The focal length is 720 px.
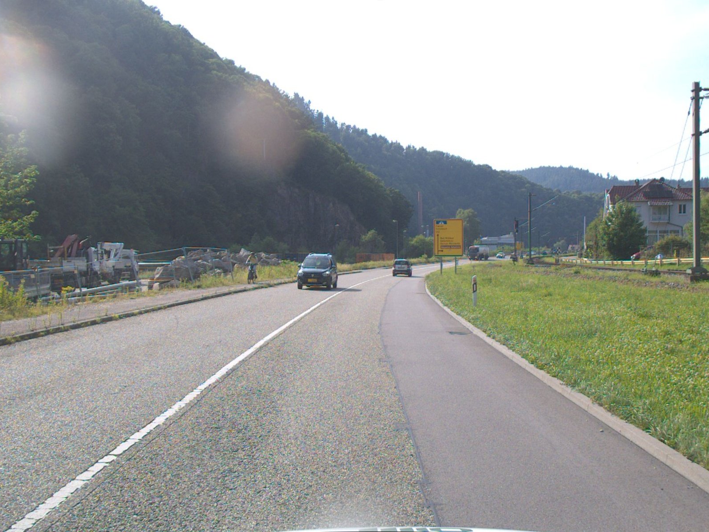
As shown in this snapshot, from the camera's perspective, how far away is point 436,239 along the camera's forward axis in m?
60.6

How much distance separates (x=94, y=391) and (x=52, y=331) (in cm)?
617

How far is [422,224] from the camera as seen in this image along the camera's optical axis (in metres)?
60.7

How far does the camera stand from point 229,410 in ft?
24.9

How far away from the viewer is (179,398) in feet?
26.5

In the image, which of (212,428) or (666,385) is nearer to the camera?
(212,428)

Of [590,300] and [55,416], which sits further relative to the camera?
[590,300]

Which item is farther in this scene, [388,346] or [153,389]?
[388,346]

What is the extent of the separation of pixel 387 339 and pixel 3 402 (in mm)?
8156

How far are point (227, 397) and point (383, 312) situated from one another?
14.5 meters

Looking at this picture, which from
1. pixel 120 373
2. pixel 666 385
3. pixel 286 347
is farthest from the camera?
pixel 286 347

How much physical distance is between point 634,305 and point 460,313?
15.5 feet

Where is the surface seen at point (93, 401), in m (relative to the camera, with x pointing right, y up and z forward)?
(-2.85, -1.41, 7.92)

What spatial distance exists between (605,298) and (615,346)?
36.5ft

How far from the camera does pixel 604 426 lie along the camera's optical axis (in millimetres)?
6921

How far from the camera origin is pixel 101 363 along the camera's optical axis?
10653 mm

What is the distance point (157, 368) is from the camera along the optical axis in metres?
10.4

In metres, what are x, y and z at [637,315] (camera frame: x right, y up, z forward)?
(6.13, -1.03, 15.33)

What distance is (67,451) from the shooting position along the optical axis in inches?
229

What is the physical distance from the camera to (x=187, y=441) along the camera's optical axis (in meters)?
6.23

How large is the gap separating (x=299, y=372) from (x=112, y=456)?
4.78m

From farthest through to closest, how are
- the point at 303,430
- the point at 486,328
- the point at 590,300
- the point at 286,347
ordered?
1. the point at 590,300
2. the point at 486,328
3. the point at 286,347
4. the point at 303,430

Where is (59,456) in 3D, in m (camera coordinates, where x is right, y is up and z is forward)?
(-2.31, -1.42, 5.69)
